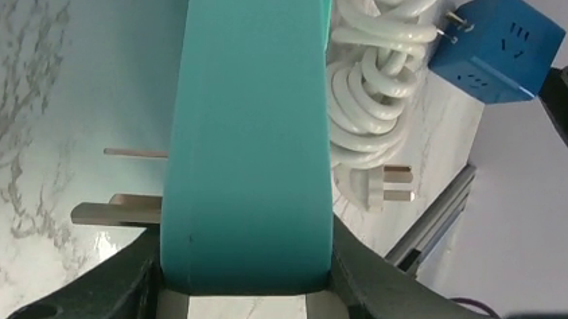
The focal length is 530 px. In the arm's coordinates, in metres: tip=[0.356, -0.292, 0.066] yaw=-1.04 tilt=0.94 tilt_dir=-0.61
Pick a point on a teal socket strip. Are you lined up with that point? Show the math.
Teal socket strip: pixel (259, 59)
Spot straight below the gripper: (120, 145)
Offset right in the image ≈ -0.013 m, after correcting for the viewing angle (in raw pixels, the point is right of the landing spot)
Offset up in the image ≈ 0.052 m
Image right, in the arm's axes = (cos(yaw), sin(yaw)) = (cos(-1.04), sin(-1.04)) = (0.506, -0.862)
Image up, in the arm's axes = (-sin(yaw), cos(yaw)) = (0.862, 0.506)
Move = offset right · image right + offset up · image up = -0.013 · (0.506, -0.862) + 0.052 · (0.862, 0.506) = (0.038, 0.038) m
Goal = tip + move = (0.356, -0.292) + (0.038, 0.038) = (0.394, -0.254) m
Length of the move = √(0.038² + 0.038²) = 0.054 m
Lined up (within 0.02 m)? 0.054 ≥ 0.02, so no
